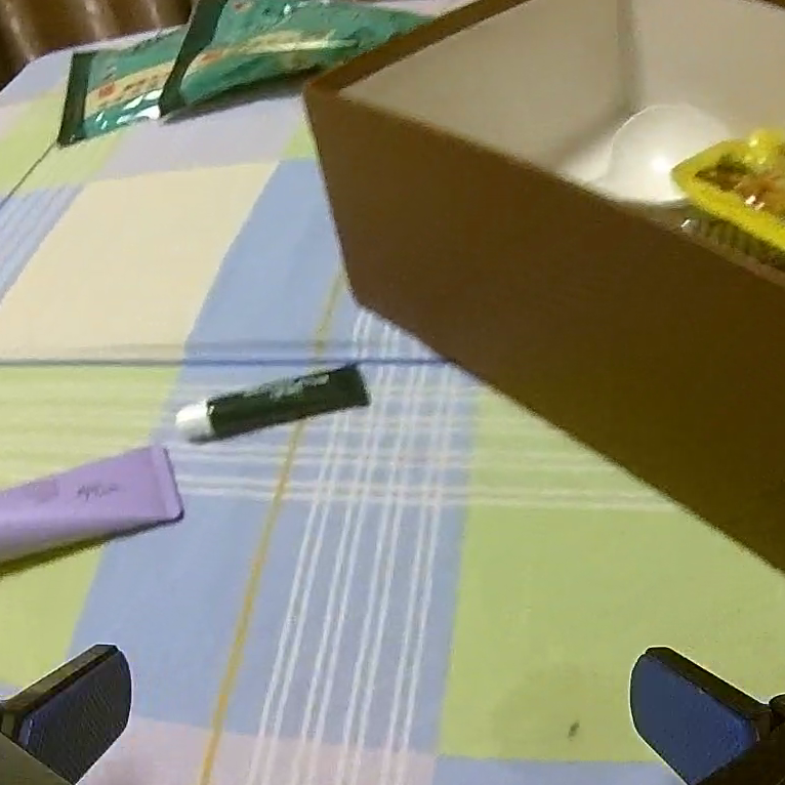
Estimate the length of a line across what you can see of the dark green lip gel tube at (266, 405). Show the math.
Real span ≈ 8.4 cm
Opposite edges: (177, 426), (364, 383)
Span in the image = sqrt((364 - 177)^2 + (426 - 383)^2) = 192 px
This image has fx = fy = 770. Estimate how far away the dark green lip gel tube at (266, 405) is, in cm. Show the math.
Distance = focal length * real span / span in the image = 770 * 8.4 / 192 = 33.7 cm
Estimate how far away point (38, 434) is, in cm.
35.7
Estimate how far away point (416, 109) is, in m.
0.31
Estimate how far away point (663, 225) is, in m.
0.19
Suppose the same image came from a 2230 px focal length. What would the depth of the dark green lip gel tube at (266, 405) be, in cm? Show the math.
Distance = focal length * real span / span in the image = 2230 * 8.4 / 192 = 97.6 cm
